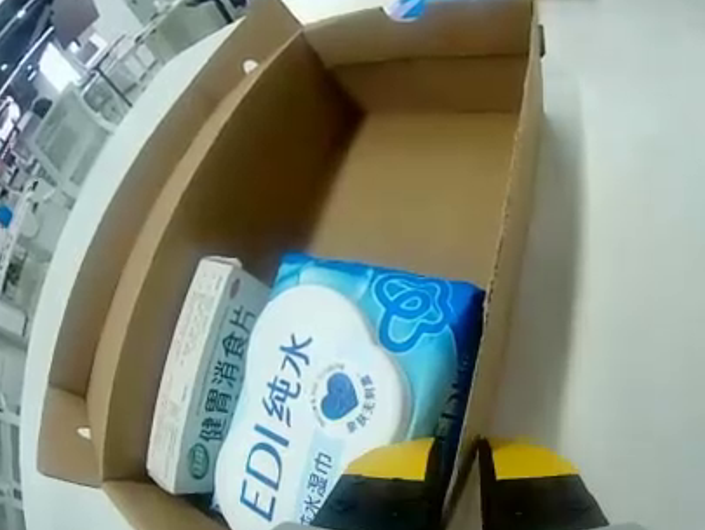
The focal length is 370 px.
[INFO] estimated depth of the point at (557, 318): 15.3 centimetres
[INFO] 3D dist the point at (208, 248) to the point at (557, 318): 18.2 centimetres
[INFO] greater camera distance (the point at (208, 248), the point at (531, 358)): the point at (208, 248)
[INFO] depth at the point at (618, 501): 10.4 centimetres
[INFO] depth at the point at (549, 53): 23.3 centimetres
[INFO] true distance the point at (246, 194) to the point at (618, 501): 24.7 centimetres
[INFO] the point at (406, 46) camera distance: 19.7 centimetres
[INFO] measured depth of the point at (246, 194): 20.5 centimetres
